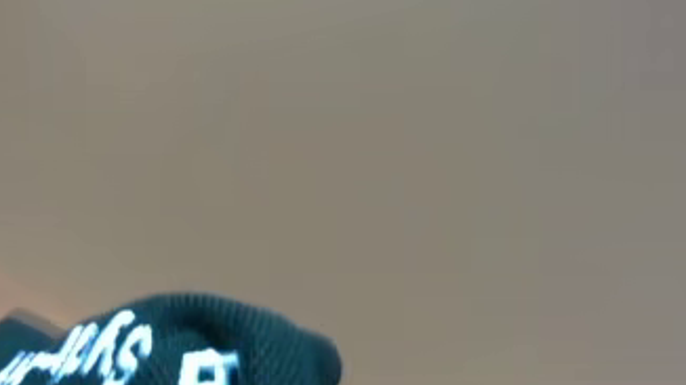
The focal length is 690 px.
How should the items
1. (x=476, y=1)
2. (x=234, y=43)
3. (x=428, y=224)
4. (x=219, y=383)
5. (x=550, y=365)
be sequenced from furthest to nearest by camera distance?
(x=550, y=365) > (x=428, y=224) > (x=234, y=43) > (x=476, y=1) > (x=219, y=383)

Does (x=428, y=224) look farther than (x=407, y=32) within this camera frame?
Yes

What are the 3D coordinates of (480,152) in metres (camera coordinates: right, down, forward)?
(0.096, -0.029, 0.501)

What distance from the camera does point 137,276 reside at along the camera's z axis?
0.59m

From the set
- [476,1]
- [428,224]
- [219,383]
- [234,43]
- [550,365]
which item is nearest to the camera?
[219,383]

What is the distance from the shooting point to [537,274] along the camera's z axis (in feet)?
1.76

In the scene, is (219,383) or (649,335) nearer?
(219,383)

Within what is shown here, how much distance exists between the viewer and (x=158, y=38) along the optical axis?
496mm

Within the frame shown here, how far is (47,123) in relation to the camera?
0.54 m

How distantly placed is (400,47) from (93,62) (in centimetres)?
23.4

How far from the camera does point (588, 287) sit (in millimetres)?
535

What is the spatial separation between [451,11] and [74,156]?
1.047ft

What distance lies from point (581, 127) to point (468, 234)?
0.11 metres

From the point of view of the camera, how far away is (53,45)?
509 millimetres

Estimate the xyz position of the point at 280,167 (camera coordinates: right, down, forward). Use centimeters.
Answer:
(-4.9, -2.0, 52.6)

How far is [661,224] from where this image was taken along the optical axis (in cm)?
50.7

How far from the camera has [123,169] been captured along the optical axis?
0.55 metres

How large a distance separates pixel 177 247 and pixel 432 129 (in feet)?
0.77

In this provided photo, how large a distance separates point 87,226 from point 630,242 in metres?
0.43

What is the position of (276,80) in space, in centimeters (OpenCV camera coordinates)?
(-5.0, -8.2, 49.8)

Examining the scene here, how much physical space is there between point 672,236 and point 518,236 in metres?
0.10

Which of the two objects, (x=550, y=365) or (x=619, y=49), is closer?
(x=619, y=49)

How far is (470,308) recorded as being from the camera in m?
0.56
